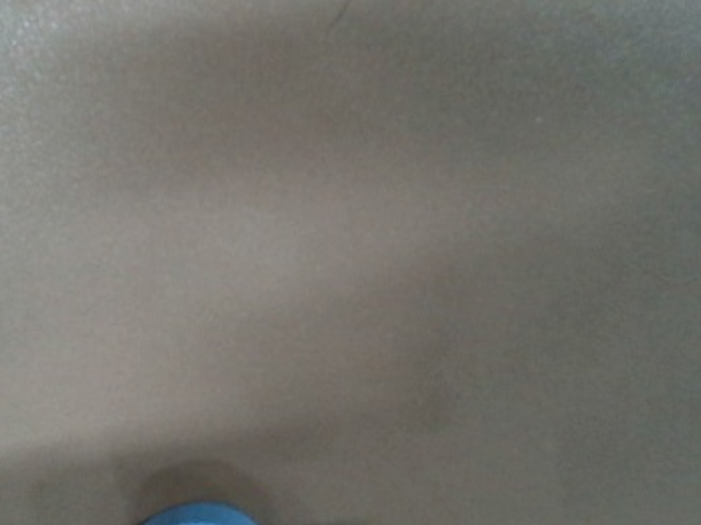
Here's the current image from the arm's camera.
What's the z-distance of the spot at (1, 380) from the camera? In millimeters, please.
Roughly 148 mm from the viewpoint.
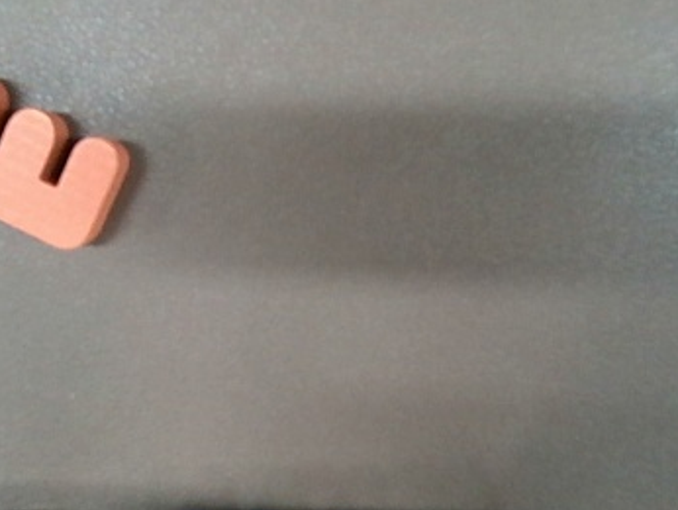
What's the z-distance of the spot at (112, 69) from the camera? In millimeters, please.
Roughly 129 mm from the viewpoint.
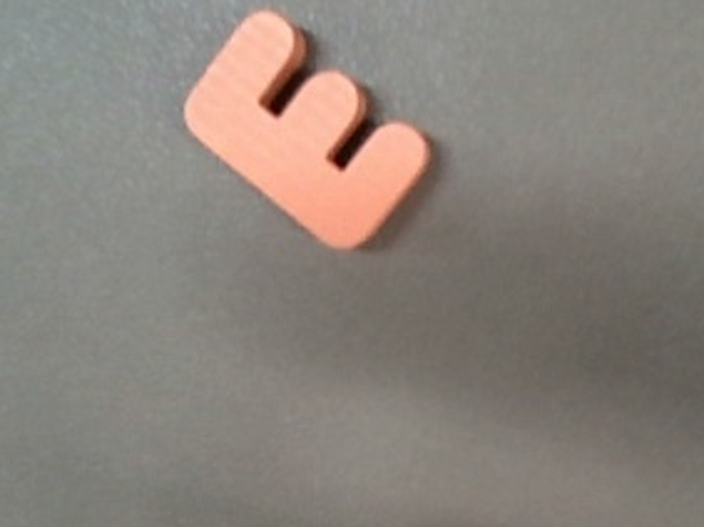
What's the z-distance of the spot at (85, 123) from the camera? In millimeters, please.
Roughly 150 mm from the viewpoint.
